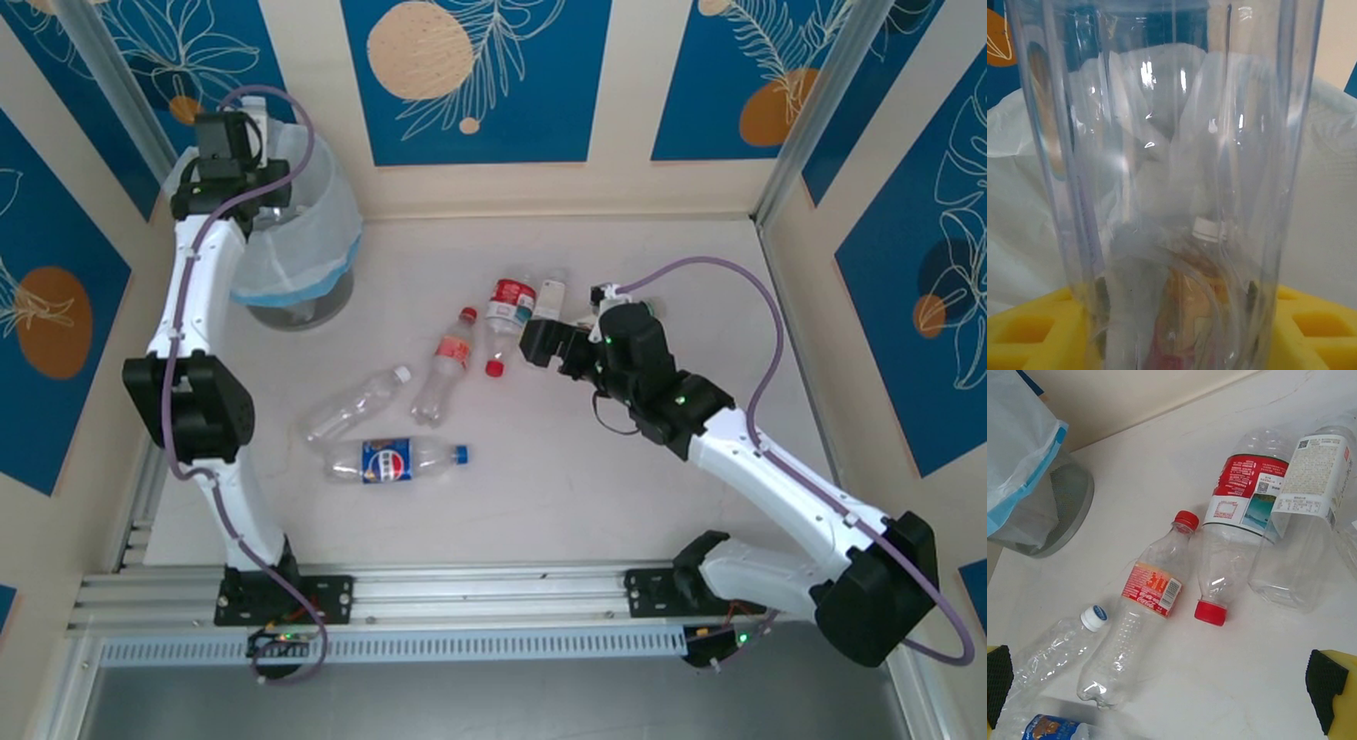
Relative to the gripper, how far over to the left or right is the white-labelled bottle at (1303, 508)?
right: 122 mm
Relative to the gripper, how far over to the left or right is the white-capped bottle at (1056, 648)?
left: 133 mm
Relative to the gripper, how far over to the left or right is the red-capped bottle at (1141, 601)?
left: 18 mm
Relative to the gripper, how far over to the left or right is the red-labelled bottle at (1237, 524)?
right: 81 mm
How far into the scene is the red-labelled bottle at (1237, 524), counting from the camera?
309 mm
Determine if the end effector, advanced 90 mm along its pointing direction, would still be short of the white-capped bottle at (1056, 648).
yes
How much farther forward along the gripper's pointing direction is the white-labelled bottle at (1303, 508) than the fingertips?
177 mm
if the hand moves 400 mm straight ahead, does it still fall short of the red-capped bottle at (1141, 601)
no
